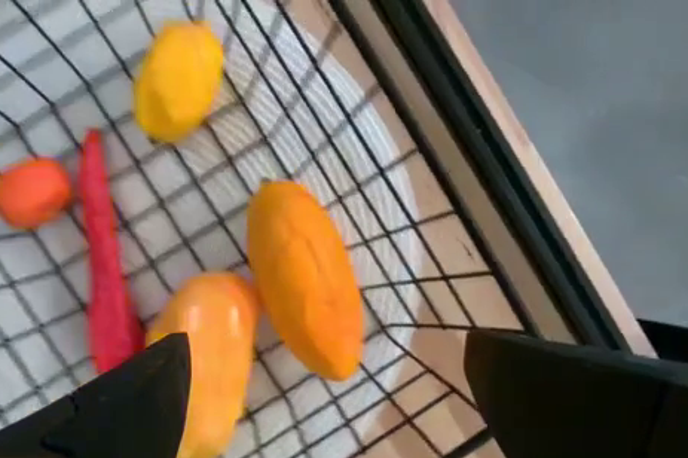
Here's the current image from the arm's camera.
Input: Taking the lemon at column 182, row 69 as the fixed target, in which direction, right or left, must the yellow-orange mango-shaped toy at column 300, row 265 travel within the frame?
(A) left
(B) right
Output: A
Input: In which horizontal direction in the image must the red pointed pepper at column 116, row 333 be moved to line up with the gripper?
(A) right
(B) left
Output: A
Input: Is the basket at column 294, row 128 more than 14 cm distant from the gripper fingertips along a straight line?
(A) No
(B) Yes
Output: B
